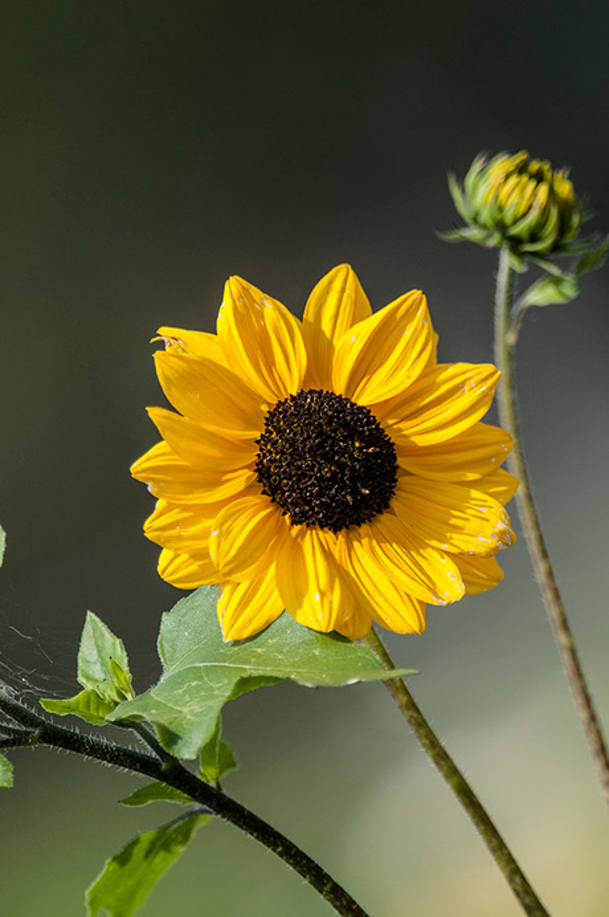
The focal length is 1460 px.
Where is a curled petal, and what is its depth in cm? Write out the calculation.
Location: (187, 479)
Edges: (131, 468), (246, 489)
Size in the image = sqrt((246 - 131)^2 + (489 - 468)^2) = 117 px
Actual size ≈ 2.3 cm
Distance from the camera = focal length * actual size / size in the image = 1460 * 2.3 / 117 = 28.7 cm
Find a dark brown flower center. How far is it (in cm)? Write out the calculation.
Location: (326, 460)
Edges: (269, 411), (384, 510)
Size in the image = sqrt((384 - 269)^2 + (510 - 411)^2) = 152 px
Actual size ≈ 3.1 cm
Distance from the camera = focal length * actual size / size in the image = 1460 * 3.1 / 152 = 29.8 cm
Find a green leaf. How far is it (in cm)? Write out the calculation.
Location: (234, 671)
Edges: (107, 718), (412, 671)
Size in the image = sqrt((412 - 107)^2 + (718 - 671)^2) = 309 px
Actual size ≈ 5.7 cm
Distance from the camera = focal length * actual size / size in the image = 1460 * 5.7 / 309 = 26.9 cm
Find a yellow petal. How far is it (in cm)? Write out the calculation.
Location: (261, 341)
Edges: (229, 280), (289, 394)
Size in the image = sqrt((289 - 229)^2 + (394 - 280)^2) = 129 px
Actual size ≈ 2.6 cm
Distance from the camera = focal length * actual size / size in the image = 1460 * 2.6 / 129 = 29.4 cm
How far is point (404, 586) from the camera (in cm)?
29.1
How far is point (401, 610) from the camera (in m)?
0.289
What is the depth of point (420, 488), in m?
0.303
